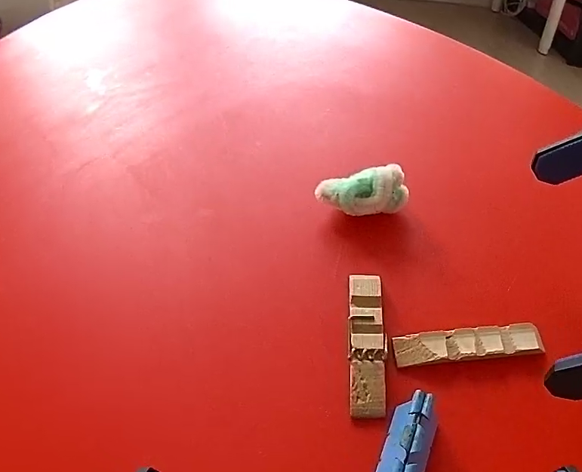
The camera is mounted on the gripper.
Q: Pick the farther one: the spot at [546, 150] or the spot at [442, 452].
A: I think the spot at [546, 150].
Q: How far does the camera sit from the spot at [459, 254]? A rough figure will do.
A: The depth is 0.19 metres.
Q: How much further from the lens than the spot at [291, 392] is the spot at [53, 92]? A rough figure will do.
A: The gap is 0.18 metres.
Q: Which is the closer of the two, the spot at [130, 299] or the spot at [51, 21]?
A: That would be the spot at [130, 299].
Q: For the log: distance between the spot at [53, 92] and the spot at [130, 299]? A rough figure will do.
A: It's about 0.25 metres.
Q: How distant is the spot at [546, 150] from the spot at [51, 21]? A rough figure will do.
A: Close to 0.57 metres.
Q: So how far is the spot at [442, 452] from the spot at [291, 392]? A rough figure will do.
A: Estimated: 0.05 metres.
